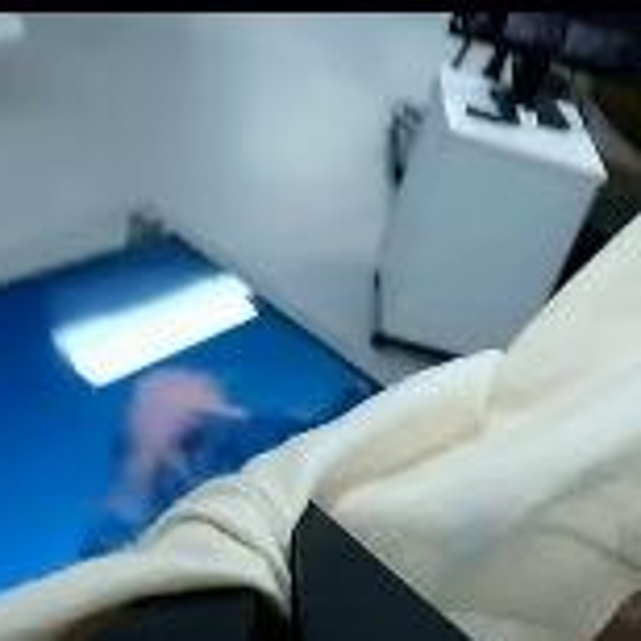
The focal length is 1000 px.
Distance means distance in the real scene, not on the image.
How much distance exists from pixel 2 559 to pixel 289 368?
48.6 centimetres

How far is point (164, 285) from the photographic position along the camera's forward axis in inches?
52.65

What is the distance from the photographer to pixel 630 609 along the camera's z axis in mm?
982

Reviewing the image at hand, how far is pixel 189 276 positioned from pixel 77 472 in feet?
1.370

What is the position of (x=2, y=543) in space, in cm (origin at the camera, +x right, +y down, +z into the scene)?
(-30.0, 21.0, 92.1)

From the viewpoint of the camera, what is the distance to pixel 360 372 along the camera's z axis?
1315 millimetres

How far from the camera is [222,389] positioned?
1.199m

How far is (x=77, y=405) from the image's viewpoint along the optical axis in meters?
1.106

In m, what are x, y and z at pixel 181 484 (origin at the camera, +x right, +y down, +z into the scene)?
(-0.147, 0.173, 1.042)

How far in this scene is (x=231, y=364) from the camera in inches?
49.38

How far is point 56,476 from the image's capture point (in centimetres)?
101.0

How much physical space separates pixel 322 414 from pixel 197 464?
0.196 meters

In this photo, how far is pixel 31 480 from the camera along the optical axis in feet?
3.281

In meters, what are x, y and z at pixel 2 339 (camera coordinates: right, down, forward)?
(-0.373, 0.022, 1.156)

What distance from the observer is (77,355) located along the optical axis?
117.3 centimetres
